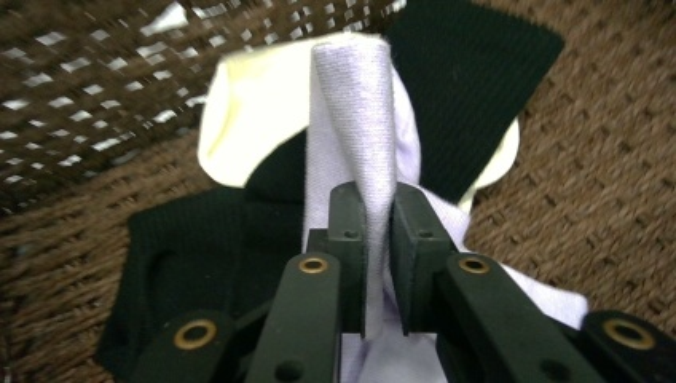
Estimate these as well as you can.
Estimate depth: pixel x=461, y=18. I need it in centimetres.
=> 15.3cm.
how far pixel x=341, y=251 from pixel x=581, y=201
I need it in centimetres.
=> 13.8cm.
How far does pixel x=415, y=21 lie from the point of view of this shot? I need it in centimetres.
=> 15.9cm.
What is the depth value of pixel x=445, y=120? I need it in centimetres.
=> 14.6cm.
Using depth, how far is pixel x=369, y=190 from pixel x=480, y=243? I need it in centimetres.
=> 8.4cm.
What depth would a depth sensor at the camera report for pixel x=581, y=201? I need it in centimetres.
=> 15.8cm.
